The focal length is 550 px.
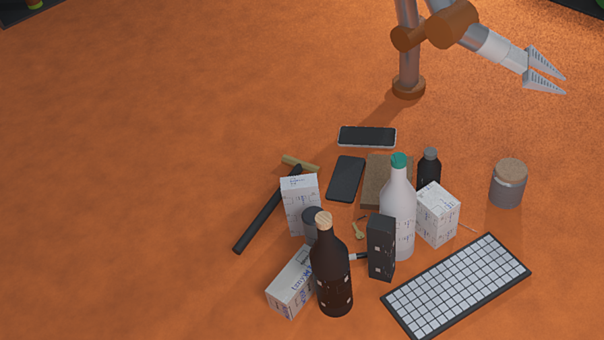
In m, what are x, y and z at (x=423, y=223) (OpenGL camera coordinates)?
(0.271, -0.120, -1.236)

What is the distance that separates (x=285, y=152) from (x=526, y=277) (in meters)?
0.681

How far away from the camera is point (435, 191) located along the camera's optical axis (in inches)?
47.63

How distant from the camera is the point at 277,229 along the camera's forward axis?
1.344 m

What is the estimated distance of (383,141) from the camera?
1487mm

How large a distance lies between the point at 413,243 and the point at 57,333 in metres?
0.812

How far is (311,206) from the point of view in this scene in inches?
47.68

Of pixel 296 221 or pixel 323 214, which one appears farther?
pixel 296 221

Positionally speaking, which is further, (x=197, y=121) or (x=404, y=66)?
(x=197, y=121)

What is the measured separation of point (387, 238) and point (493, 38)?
0.453m

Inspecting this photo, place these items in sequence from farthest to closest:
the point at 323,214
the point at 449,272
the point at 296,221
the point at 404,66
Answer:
the point at 404,66 → the point at 296,221 → the point at 449,272 → the point at 323,214

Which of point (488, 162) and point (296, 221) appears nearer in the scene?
point (296, 221)

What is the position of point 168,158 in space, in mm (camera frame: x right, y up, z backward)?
(-373, 33, -1552)

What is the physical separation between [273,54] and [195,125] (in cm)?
38.1

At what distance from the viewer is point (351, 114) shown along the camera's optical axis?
158.4 centimetres

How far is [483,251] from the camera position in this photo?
1216mm

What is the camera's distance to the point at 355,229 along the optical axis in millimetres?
1313

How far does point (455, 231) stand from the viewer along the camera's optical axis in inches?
49.48

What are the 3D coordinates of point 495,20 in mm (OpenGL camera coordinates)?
(628, 485, -1801)

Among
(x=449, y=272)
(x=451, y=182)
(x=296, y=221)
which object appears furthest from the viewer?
(x=451, y=182)

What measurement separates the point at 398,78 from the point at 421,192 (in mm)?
508

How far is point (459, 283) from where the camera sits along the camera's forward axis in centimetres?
117.1

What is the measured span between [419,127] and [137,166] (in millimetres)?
787
